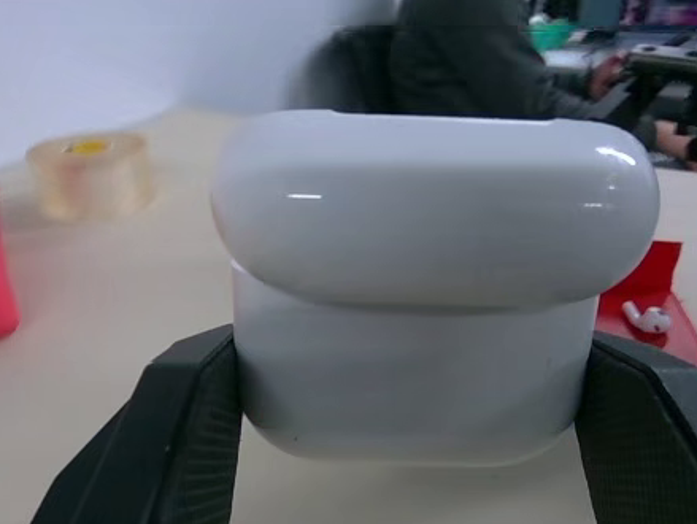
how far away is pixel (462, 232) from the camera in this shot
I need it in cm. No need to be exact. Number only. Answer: 7
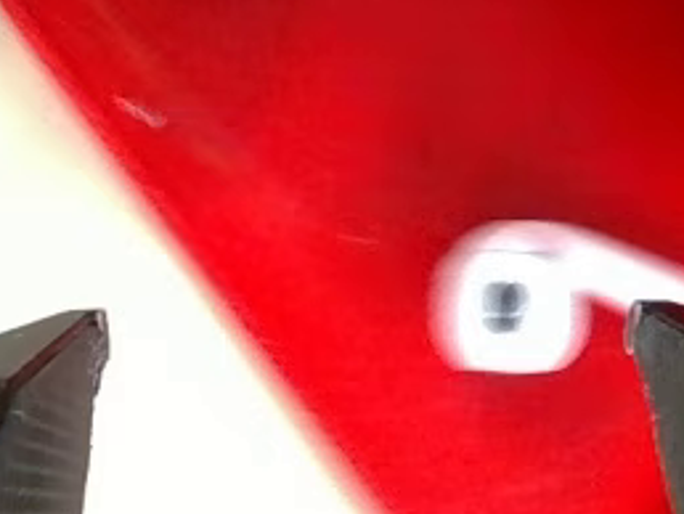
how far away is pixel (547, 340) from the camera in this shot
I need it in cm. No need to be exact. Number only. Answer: 18
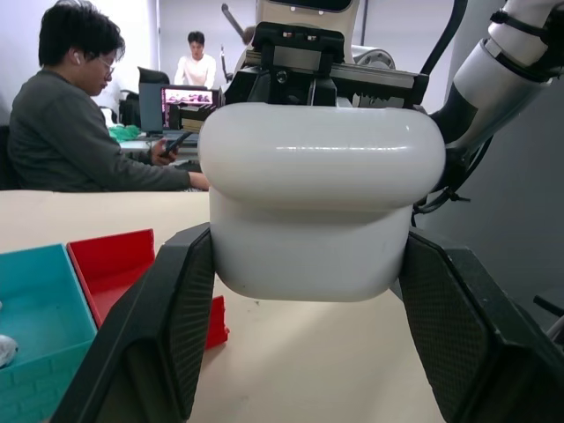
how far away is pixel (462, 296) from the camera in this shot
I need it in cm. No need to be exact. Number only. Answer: 6
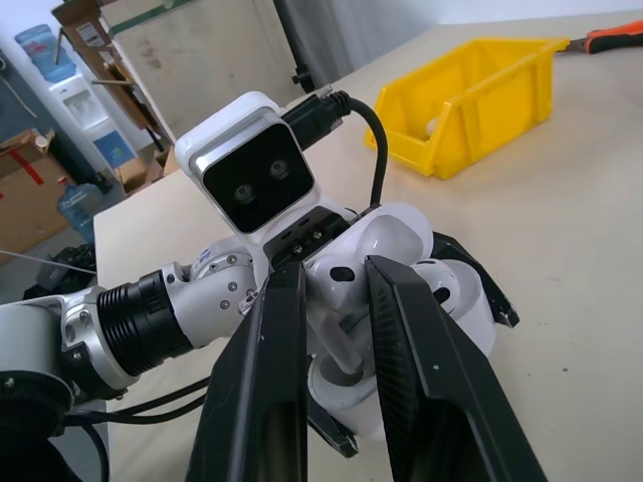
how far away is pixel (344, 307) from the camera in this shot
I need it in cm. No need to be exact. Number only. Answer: 10
